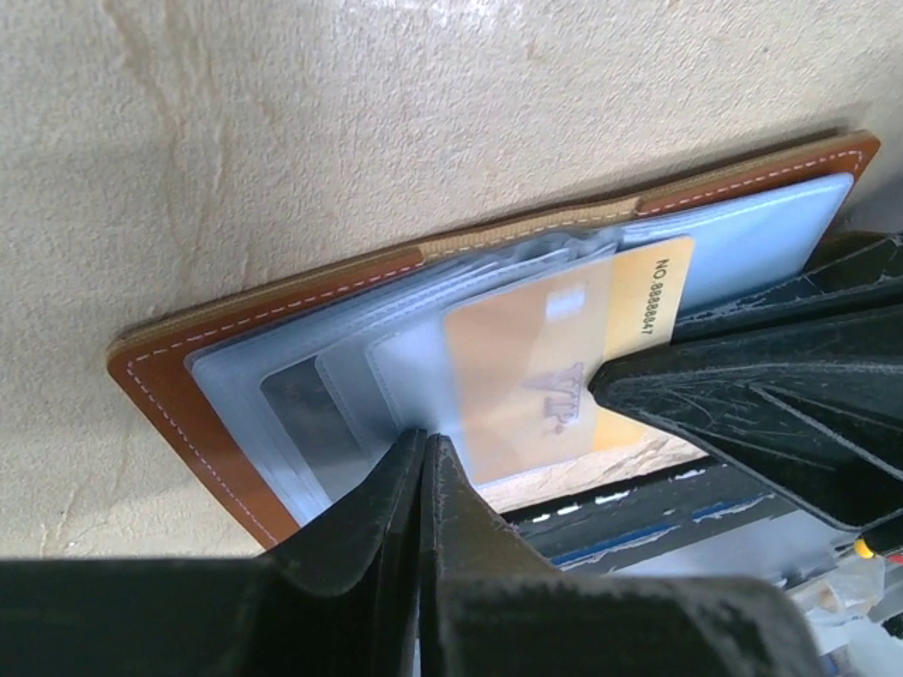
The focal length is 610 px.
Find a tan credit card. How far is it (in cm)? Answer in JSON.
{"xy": [536, 334], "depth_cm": 13.2}
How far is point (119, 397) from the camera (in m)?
0.115
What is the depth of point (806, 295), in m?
0.144
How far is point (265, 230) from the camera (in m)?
0.098
